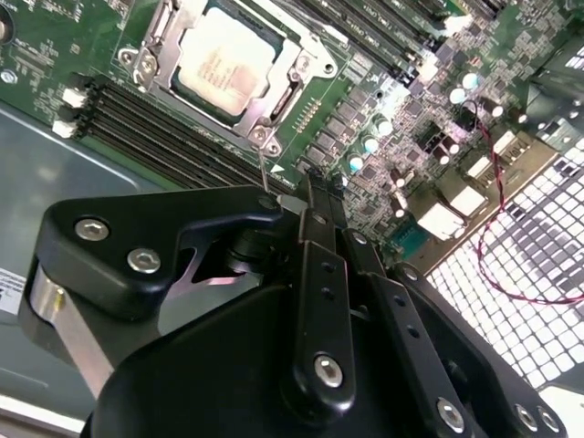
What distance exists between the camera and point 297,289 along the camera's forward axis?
0.267ft

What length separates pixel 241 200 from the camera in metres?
0.11

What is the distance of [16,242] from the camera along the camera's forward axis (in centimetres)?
15.3

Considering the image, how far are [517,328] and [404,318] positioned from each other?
0.10 meters

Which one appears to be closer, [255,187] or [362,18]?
[255,187]

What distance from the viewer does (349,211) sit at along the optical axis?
24.2cm

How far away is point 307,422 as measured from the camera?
59 millimetres

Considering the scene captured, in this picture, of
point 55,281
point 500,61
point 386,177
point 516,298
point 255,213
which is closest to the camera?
point 55,281

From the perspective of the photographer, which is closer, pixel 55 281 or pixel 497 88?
pixel 55 281

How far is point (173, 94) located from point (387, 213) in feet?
0.49

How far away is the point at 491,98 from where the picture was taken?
0.660 ft

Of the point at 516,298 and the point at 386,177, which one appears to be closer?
the point at 516,298

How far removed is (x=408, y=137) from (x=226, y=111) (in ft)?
0.35

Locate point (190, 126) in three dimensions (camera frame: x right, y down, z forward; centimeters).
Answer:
(-5.9, -5.3, 21.3)

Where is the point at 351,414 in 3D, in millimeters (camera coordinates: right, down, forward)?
(11, 35, 64)

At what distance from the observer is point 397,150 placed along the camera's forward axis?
219 millimetres

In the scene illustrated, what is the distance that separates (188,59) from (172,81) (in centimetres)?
1.6

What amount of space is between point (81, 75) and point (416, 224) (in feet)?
0.70

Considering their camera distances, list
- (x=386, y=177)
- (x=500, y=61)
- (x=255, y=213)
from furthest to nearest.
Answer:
(x=386, y=177) → (x=500, y=61) → (x=255, y=213)

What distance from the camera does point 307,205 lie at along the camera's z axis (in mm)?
134

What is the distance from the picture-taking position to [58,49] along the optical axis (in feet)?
0.63

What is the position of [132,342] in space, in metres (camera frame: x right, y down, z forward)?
(-0.029, 0.023, 0.067)

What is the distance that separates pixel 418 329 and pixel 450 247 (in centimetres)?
14.5
